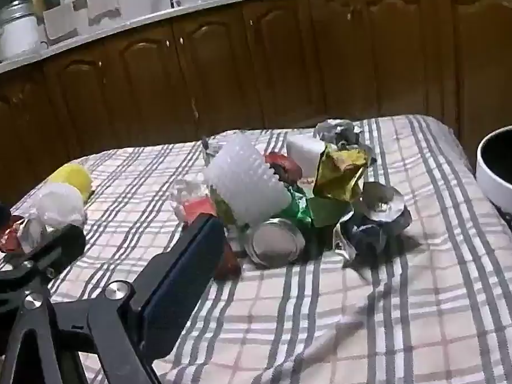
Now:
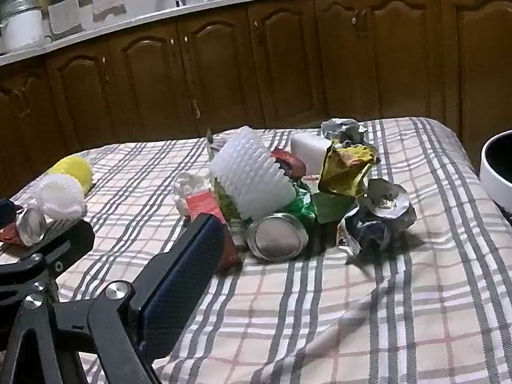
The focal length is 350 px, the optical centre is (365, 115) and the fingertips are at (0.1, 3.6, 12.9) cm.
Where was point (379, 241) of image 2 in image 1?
[375, 245]
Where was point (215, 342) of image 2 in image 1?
[216, 348]
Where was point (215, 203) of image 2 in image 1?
[212, 209]
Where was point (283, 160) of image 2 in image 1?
[279, 164]
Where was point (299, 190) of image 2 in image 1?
[294, 194]
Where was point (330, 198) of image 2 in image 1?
[326, 202]
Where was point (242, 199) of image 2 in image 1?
[238, 206]
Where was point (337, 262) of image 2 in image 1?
[333, 266]
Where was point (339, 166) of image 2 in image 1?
[333, 171]
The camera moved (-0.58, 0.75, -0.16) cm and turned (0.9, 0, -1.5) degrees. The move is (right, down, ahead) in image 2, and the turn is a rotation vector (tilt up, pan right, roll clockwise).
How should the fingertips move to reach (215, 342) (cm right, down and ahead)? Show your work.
Same point in image 1: (216, 348)
Lens distortion: too large to triangulate
Depth by eye ≈ 19.4 cm
Right of the camera ≈ -10.7 cm
Down from the camera ≈ 16.2 cm
Offset = (right, down, depth) − fingertips = (-10.7, 16.2, 19.4) − (0.1, 3.6, 12.9) = (-10.8, 12.6, 6.5) cm
Between the fingers? no
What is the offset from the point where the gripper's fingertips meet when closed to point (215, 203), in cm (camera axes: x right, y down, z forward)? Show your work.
Same point in image 1: (212, 209)
Lens distortion: too large to triangulate
Depth by eye ≈ 29.2 cm
Right of the camera ≈ -13.7 cm
Down from the camera ≈ 8.0 cm
Offset = (right, down, depth) − fingertips = (-13.7, 8.0, 29.2) − (0.1, 3.6, 12.9) = (-13.8, 4.4, 16.3) cm
Between the fingers? no
